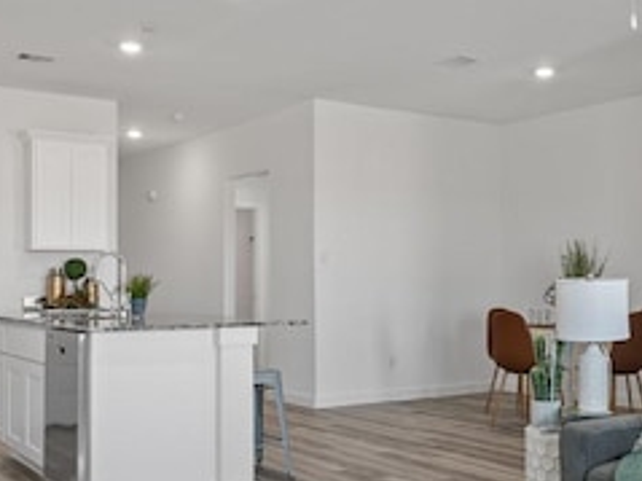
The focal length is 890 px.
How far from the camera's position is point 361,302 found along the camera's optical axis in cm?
774

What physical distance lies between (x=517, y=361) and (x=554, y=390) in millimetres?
3154

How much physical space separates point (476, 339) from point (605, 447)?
17.8 feet

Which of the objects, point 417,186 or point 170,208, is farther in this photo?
point 170,208

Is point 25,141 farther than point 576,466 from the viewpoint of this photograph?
Yes

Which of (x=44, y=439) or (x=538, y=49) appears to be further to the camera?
(x=538, y=49)

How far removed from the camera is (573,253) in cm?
745

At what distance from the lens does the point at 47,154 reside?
7201mm

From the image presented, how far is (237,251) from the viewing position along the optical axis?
9.77m

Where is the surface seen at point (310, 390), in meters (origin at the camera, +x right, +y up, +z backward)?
(-0.07, -1.26, -7.49)

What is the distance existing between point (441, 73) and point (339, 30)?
132 centimetres

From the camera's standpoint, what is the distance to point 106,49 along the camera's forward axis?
611 cm

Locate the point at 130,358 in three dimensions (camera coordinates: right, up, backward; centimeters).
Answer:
(-86, -55, -420)

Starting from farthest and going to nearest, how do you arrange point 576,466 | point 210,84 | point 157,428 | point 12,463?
1. point 210,84
2. point 12,463
3. point 157,428
4. point 576,466

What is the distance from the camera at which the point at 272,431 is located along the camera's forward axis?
6272 mm

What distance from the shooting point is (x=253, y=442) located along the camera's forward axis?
4.52 m

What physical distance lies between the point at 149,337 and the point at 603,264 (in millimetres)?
4421

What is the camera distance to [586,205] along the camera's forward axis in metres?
7.59

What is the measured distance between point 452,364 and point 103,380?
185 inches

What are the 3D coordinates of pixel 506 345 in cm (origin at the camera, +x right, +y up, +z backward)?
(140, -79, -656)

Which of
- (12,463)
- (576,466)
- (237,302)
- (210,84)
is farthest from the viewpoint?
(237,302)

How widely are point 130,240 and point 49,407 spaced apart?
6764 millimetres

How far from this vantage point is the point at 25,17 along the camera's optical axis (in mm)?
5389
